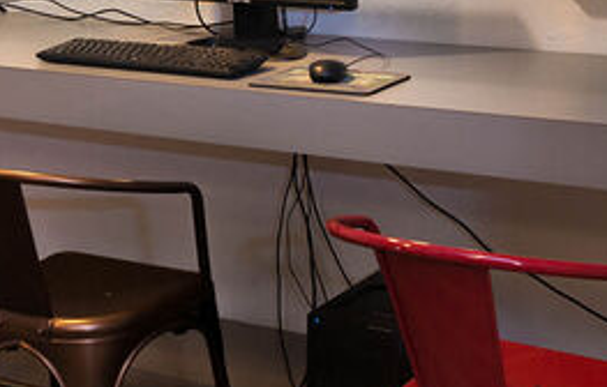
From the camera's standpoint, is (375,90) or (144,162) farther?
(144,162)

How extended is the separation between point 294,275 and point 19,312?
0.94 m

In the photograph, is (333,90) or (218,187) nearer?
(333,90)

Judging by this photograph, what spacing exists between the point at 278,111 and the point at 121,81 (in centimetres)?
33

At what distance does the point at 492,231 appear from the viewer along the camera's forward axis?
311cm

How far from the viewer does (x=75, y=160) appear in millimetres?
3579

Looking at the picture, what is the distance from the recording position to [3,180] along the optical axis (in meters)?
2.38

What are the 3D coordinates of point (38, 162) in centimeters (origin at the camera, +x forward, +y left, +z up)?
(362, 61, 7)

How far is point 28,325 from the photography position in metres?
2.51

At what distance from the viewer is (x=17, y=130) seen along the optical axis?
3620 mm

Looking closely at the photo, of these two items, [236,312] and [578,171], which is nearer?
[578,171]

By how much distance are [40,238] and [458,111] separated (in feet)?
4.78

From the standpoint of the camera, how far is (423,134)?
2.56 m

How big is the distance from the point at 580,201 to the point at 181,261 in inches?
35.9

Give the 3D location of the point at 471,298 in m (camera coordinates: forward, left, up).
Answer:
(2.02, -0.21, -0.13)

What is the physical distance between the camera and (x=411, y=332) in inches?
82.8

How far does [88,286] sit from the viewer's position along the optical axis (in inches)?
104

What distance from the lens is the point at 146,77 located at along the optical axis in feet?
9.34

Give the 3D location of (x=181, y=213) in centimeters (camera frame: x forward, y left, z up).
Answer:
(345, 27, -4)

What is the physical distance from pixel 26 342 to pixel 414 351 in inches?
28.3

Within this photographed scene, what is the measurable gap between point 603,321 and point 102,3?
4.20ft
